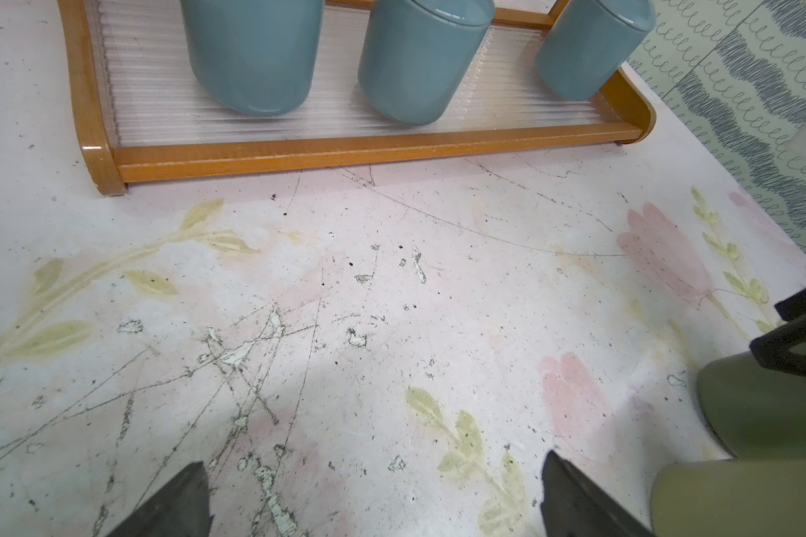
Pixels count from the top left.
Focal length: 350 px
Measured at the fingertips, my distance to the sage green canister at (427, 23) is 223 millimetres.
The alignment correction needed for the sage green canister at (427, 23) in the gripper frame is 29 millimetres to the right and 125 millimetres up.
